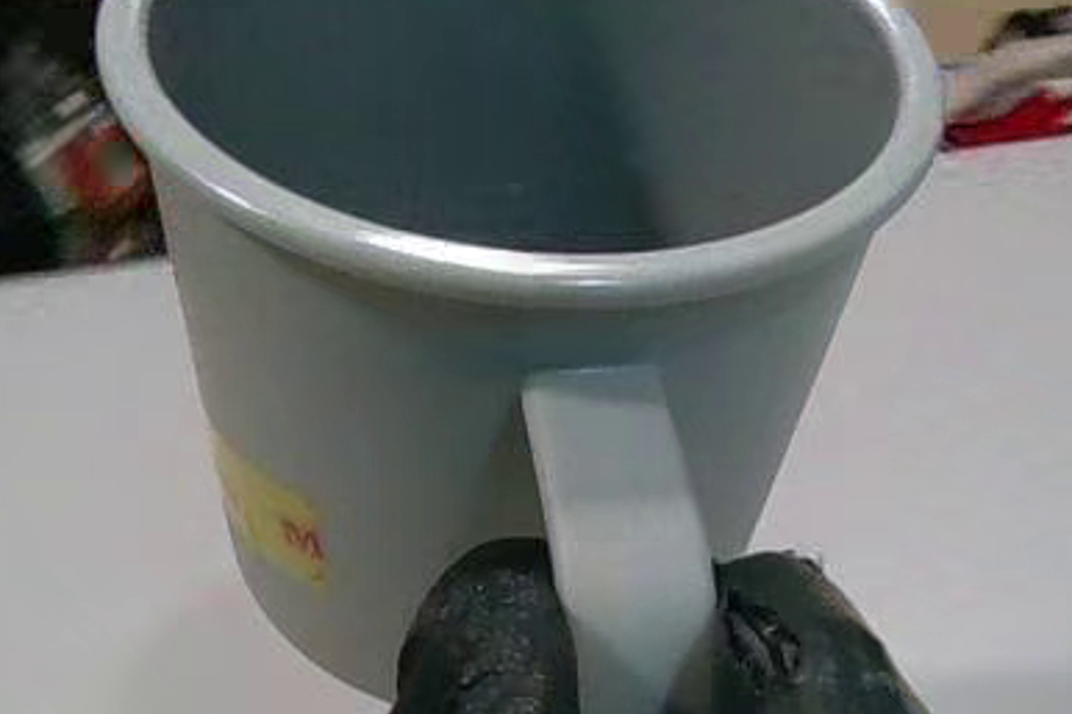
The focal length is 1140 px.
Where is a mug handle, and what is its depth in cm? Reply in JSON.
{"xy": [617, 495], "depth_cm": 8.5}
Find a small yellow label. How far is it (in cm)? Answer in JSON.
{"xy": [270, 518], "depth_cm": 12.5}
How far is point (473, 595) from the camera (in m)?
0.08
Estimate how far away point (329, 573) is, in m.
0.12
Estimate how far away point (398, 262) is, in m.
0.08
